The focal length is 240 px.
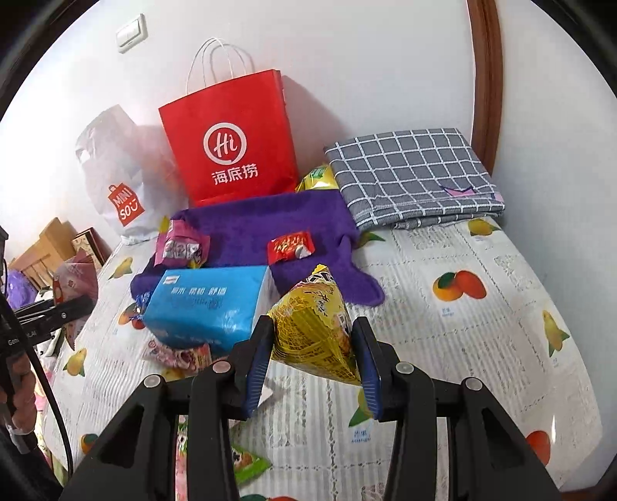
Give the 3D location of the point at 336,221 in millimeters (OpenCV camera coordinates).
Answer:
(36, -64, 364)

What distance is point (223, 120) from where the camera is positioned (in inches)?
13.41

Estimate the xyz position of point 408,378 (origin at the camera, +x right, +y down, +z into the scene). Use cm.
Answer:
(3.3, 4.0, 7.0)

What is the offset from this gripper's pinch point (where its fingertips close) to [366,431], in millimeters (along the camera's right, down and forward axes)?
(46, 115, 40)

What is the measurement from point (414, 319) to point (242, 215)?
360mm

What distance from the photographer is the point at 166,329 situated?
22.9cm

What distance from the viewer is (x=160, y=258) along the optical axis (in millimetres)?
300

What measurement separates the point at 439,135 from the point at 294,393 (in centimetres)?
56.0

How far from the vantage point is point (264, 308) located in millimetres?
244

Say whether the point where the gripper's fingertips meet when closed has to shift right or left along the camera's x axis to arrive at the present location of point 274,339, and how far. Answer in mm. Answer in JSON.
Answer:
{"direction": "left", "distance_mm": 20}

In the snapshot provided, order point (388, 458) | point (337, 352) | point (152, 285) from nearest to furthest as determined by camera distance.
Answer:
point (337, 352), point (388, 458), point (152, 285)

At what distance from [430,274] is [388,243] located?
0.275ft

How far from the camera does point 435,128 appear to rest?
0.431m

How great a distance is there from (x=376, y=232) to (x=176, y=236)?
0.315 meters

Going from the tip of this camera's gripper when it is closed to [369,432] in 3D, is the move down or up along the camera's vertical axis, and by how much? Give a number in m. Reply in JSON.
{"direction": "down", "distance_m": 0.115}

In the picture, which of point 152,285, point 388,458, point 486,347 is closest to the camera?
point 388,458

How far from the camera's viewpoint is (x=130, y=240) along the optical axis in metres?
0.464

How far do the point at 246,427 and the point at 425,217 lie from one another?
1.259ft

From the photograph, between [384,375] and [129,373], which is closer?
[384,375]

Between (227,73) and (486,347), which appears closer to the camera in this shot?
(486,347)

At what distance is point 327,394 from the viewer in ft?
0.668

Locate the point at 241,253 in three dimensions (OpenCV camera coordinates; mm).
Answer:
(-116, -15, 374)

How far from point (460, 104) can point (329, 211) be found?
17.18 inches

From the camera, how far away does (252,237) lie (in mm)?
401

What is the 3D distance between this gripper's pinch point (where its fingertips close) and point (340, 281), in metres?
0.147

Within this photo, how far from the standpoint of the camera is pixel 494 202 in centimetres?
36.0

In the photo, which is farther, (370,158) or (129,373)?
(370,158)
